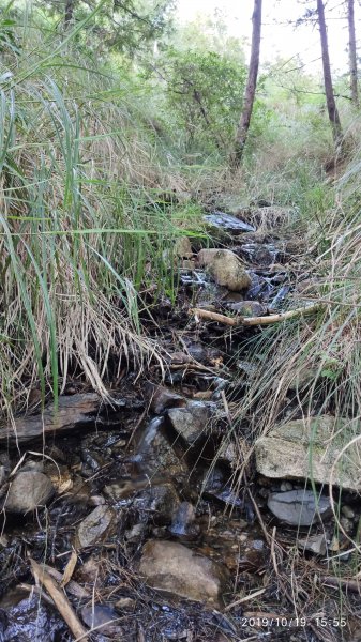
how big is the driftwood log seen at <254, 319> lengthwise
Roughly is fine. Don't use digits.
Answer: Sixty-one centimetres.
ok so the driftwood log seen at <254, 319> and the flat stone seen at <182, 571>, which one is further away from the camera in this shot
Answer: The driftwood log.
